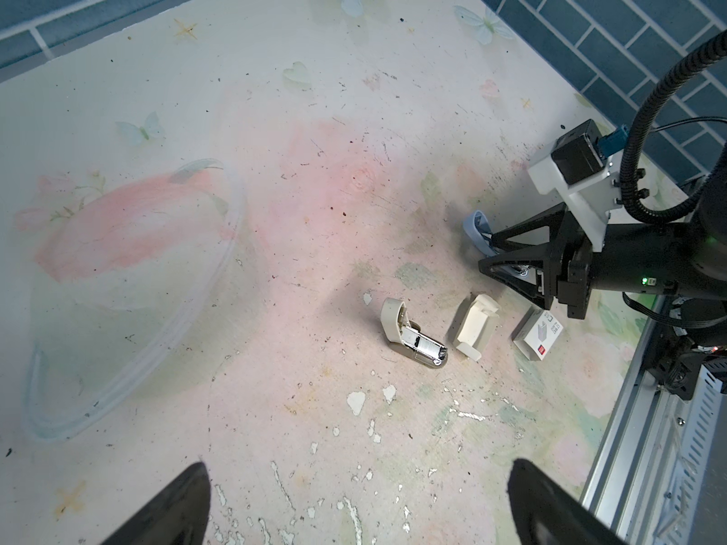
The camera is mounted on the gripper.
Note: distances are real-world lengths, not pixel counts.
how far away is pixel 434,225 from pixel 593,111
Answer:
Approximately 0.40 metres.
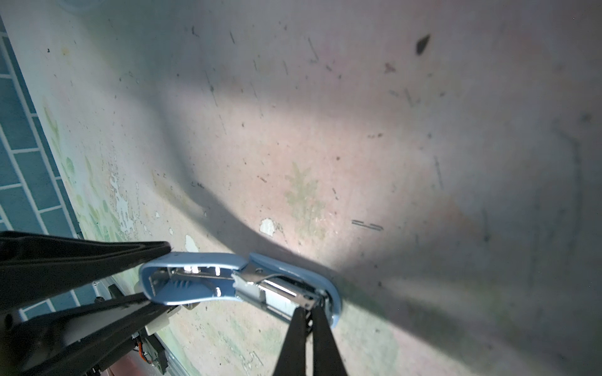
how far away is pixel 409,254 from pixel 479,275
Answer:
Approximately 0.02 metres.
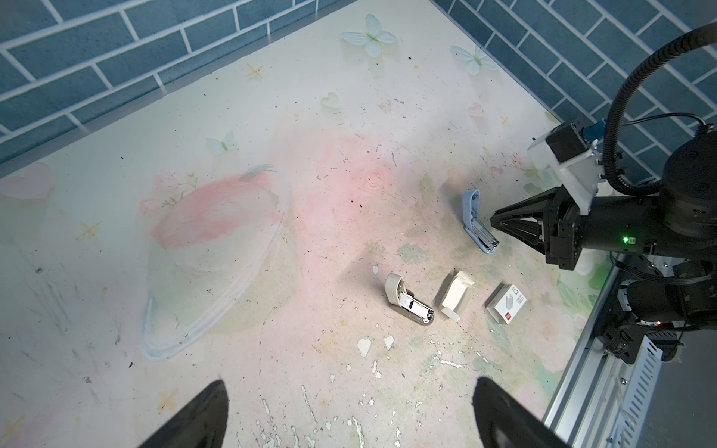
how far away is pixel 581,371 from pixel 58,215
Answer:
Approximately 0.76 metres.
